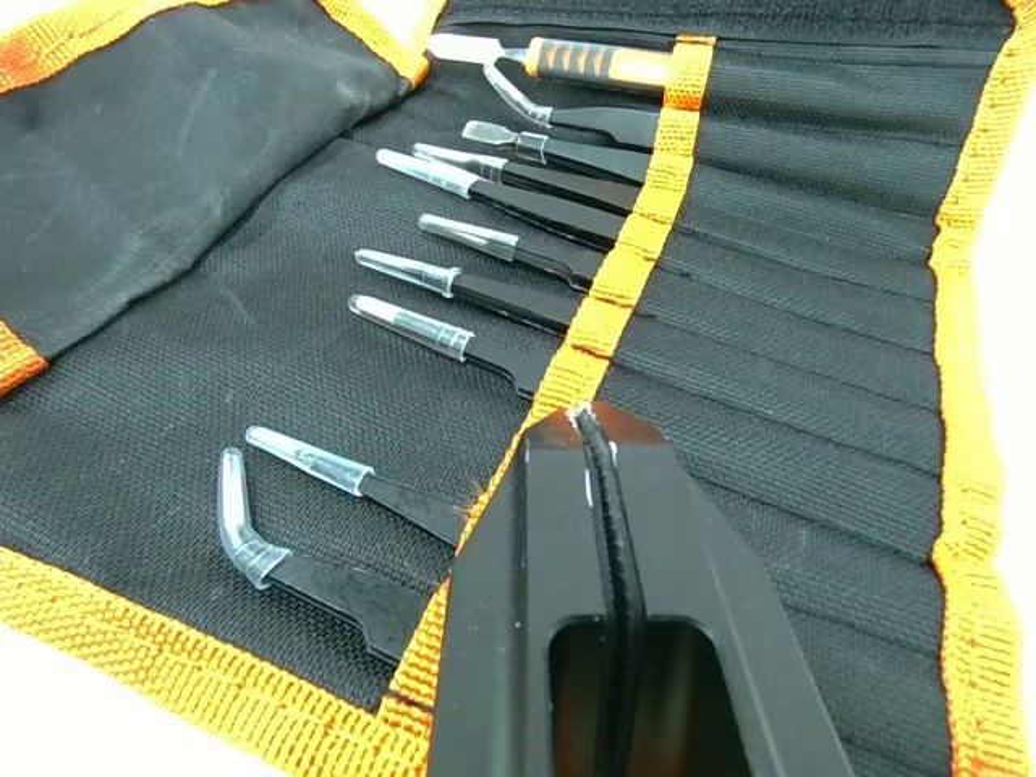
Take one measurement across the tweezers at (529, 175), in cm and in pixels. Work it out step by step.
Real span: about 5.7 cm
Edges: (414, 147), (634, 202)
Span in the image = sqrt((634 - 414)^2 + (202 - 147)^2) = 227 px
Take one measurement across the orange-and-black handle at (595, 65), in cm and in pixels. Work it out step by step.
Real span: about 1.0 cm
Edges: (594, 83), (598, 45)
Span in the image = sqrt((598 - 594)^2 + (83 - 45)^2) = 38 px
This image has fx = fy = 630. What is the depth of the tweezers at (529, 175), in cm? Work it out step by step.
Depth = focal length * real span / span in the image = 630 * 5.7 / 227 = 15.8 cm
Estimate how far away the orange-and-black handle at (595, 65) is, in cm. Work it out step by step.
Depth = focal length * real span / span in the image = 630 * 1.0 / 38 = 16.6 cm
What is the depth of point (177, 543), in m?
0.10
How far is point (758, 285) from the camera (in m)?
0.13
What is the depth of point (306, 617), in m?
0.09
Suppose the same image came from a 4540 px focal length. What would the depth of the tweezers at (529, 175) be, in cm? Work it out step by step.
Depth = focal length * real span / span in the image = 4540 * 5.7 / 227 = 114.0 cm
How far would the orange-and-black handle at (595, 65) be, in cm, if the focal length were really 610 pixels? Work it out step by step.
Depth = focal length * real span / span in the image = 610 * 1.0 / 38 = 16.1 cm
